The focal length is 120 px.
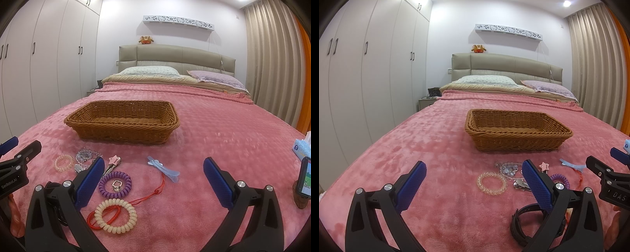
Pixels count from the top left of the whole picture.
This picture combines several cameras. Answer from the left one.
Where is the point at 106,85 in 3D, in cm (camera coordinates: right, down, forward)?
(-50.7, -42.8, 112.2)

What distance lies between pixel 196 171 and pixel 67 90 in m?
1.652

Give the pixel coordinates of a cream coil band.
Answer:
(116, 217)

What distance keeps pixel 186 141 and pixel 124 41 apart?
2.029 metres

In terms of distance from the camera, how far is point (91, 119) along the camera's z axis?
36.2 centimetres

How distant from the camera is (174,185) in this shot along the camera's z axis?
6.84 inches

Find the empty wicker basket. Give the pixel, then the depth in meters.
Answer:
(124, 134), 0.255 meters

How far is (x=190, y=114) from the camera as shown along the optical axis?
48.3 centimetres

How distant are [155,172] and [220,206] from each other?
12.6 cm

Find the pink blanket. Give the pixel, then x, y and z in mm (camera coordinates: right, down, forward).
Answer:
(223, 124), at (262, -7, 403)

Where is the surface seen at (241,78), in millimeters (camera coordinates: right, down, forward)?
(1652, -919, 1715)

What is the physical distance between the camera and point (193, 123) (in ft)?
1.289

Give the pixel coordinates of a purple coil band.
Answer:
[115, 184]

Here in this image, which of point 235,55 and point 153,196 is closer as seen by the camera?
point 153,196

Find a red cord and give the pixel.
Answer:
(151, 195)

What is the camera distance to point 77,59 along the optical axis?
1.222 metres

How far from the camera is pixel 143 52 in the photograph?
1513 mm

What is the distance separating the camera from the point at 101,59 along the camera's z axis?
1715 millimetres

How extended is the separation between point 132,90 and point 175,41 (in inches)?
52.66

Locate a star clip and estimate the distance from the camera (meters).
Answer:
[115,161], 0.205 meters

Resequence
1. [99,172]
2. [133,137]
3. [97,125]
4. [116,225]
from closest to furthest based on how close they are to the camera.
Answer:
[99,172]
[116,225]
[97,125]
[133,137]

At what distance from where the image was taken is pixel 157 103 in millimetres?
393

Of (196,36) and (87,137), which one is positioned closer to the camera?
(87,137)
